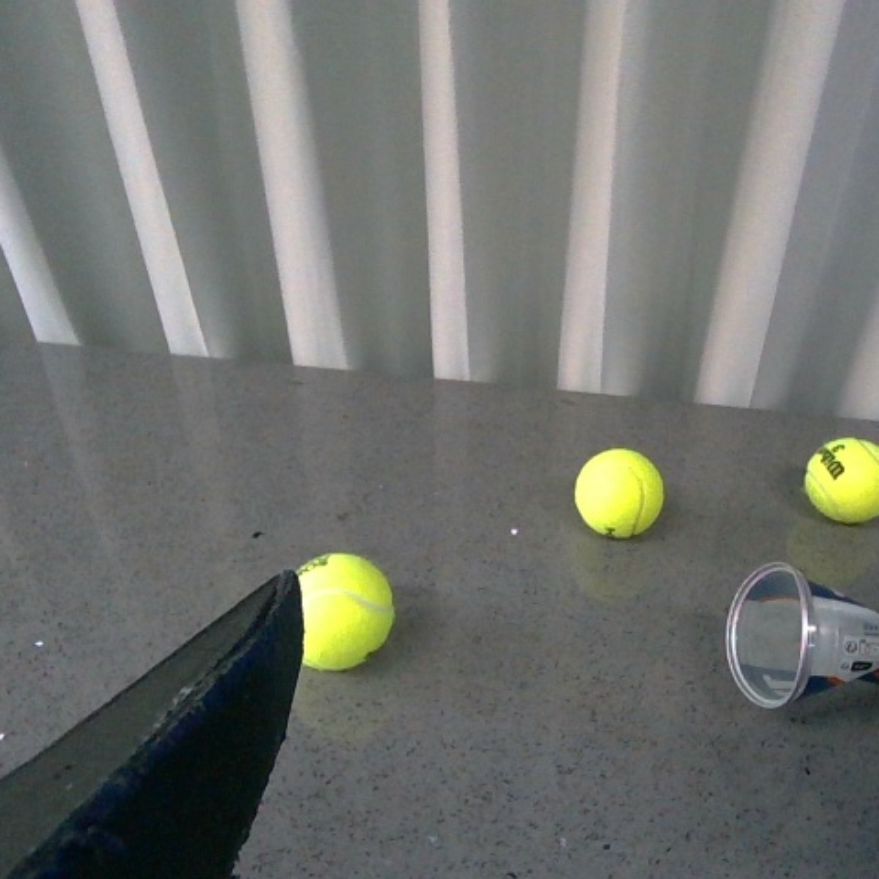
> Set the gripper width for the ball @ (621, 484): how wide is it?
6 centimeters
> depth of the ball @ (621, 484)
53 centimeters
